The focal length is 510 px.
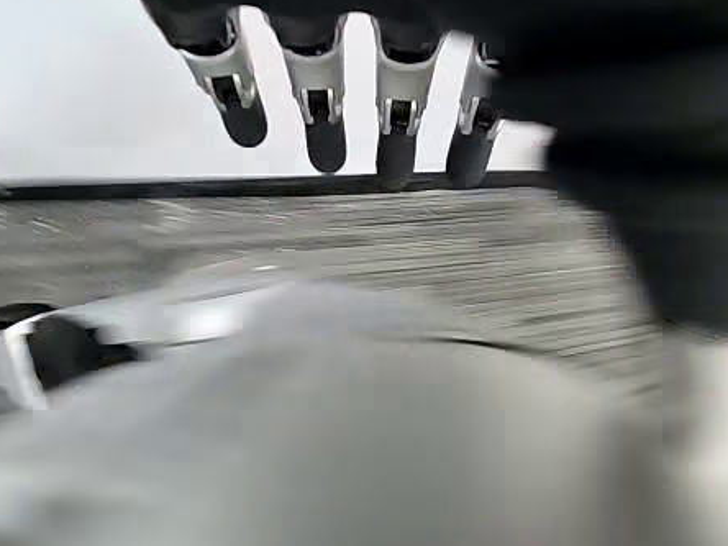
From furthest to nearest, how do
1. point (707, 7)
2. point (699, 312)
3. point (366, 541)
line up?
1. point (366, 541)
2. point (699, 312)
3. point (707, 7)

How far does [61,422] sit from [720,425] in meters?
0.226

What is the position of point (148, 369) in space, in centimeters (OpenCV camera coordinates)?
(-9.7, 4.4, 22.8)

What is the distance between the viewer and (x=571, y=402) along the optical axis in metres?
0.134

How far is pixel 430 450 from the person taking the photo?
12.4 centimetres

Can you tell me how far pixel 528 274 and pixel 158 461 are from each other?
0.638m

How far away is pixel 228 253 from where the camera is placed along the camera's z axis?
0.626m

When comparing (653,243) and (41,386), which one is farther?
(41,386)

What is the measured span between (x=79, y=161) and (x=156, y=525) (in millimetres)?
424

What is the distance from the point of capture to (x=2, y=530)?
0.168 meters

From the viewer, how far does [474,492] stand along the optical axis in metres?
0.115

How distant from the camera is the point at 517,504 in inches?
4.41

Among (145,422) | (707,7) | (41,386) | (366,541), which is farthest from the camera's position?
(41,386)

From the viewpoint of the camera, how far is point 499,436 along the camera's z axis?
4.96 inches

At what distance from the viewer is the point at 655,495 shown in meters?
0.112

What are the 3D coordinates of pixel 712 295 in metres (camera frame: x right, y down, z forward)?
(0.043, 0.003, 0.065)

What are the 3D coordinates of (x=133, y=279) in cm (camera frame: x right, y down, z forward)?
(-26.5, 0.8, 58.8)

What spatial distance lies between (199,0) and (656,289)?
0.253ft

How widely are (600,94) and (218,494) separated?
15.9cm

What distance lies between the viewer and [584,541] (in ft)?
0.456

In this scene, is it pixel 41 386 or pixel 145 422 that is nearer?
pixel 145 422

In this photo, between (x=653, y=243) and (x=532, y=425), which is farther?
(x=532, y=425)

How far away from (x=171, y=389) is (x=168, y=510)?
2.44 inches
